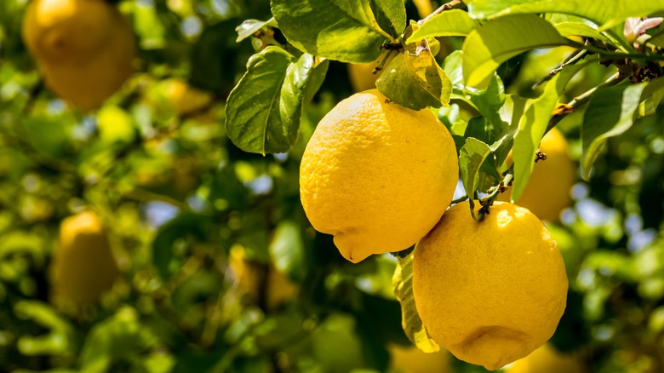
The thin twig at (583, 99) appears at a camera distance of 611 mm.
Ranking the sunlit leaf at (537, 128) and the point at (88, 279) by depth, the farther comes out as the point at (88, 279).
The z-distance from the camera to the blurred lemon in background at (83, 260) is 1326 mm.
